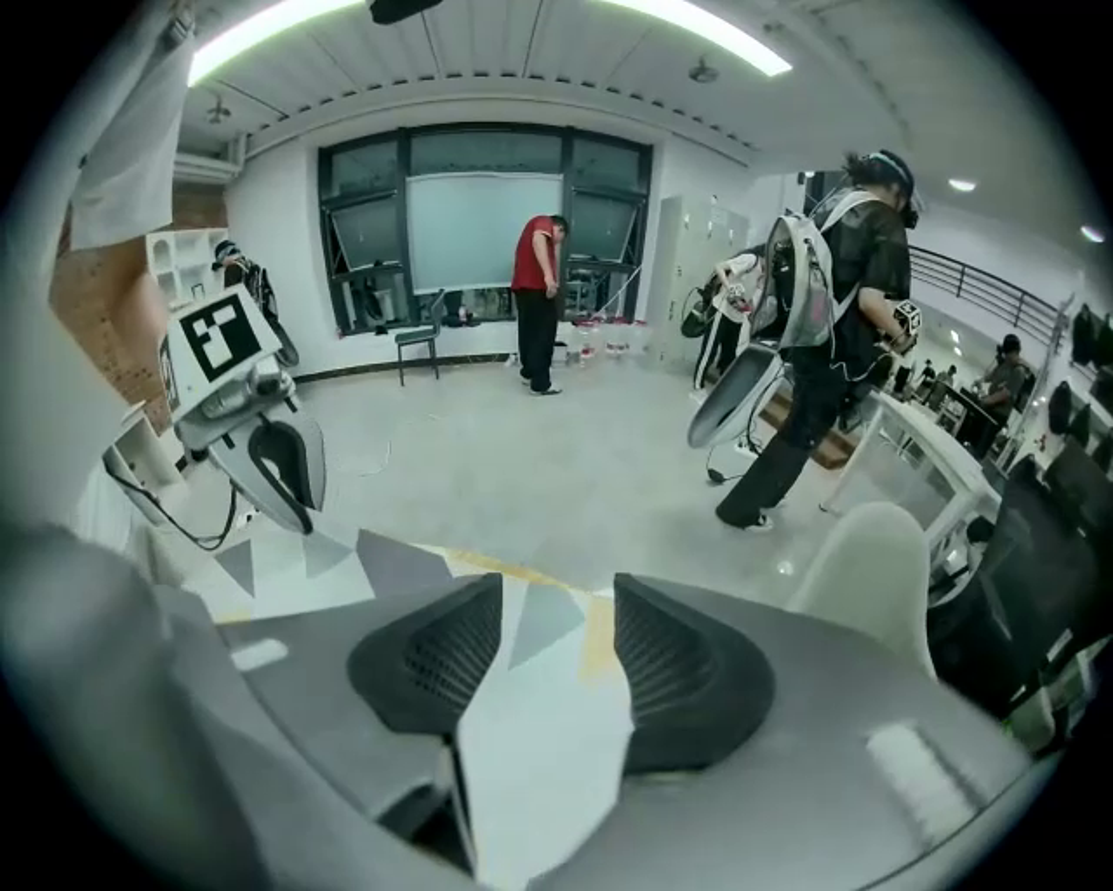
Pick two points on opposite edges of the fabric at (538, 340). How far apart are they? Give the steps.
True size ~ 75.1 cm
Edge pixels: (535, 288), (541, 391)
Size in the image = sqrt((541 - 535)**2 + (391 - 288)**2) = 103 px
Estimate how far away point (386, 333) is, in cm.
237.5
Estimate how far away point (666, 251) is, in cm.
212.2
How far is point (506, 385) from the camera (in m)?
2.213
